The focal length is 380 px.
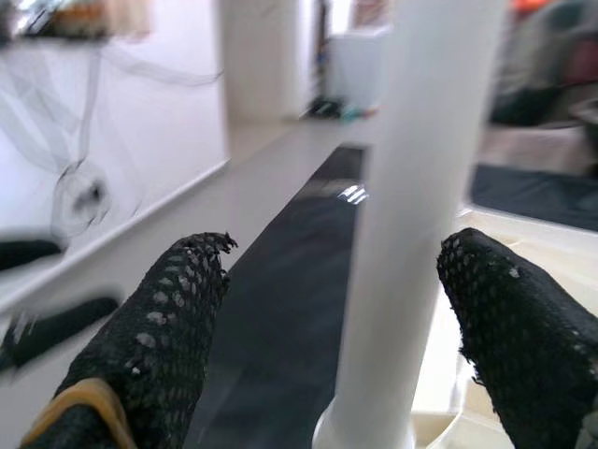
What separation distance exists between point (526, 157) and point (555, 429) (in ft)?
3.307

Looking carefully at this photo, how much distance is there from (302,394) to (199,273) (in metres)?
0.219

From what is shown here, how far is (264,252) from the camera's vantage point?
0.422 m

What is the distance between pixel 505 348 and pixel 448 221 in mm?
39

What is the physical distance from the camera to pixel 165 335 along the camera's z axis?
6.3 cm

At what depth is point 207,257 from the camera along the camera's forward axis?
85mm

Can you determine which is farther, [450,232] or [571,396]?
[450,232]

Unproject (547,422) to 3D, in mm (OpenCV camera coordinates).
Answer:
(40, 33, 62)

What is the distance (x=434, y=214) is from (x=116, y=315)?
7.8 cm

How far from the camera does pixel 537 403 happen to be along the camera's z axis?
6.4cm

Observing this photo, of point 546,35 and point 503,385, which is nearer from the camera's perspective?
point 503,385

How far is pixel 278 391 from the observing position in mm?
269

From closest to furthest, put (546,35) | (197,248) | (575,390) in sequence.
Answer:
(575,390), (197,248), (546,35)

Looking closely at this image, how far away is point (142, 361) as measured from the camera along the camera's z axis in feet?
0.192

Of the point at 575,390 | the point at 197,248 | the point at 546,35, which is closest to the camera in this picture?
the point at 575,390

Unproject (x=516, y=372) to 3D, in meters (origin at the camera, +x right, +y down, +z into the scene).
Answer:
(0.039, 0.028, 0.069)

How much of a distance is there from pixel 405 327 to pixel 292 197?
440 millimetres

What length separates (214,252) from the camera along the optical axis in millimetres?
89

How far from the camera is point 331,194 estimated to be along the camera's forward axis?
55.5 cm

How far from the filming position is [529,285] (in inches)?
2.77

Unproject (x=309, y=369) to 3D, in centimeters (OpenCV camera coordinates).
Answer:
(0.5, 11.3, 28.5)

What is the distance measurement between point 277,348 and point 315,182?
336mm
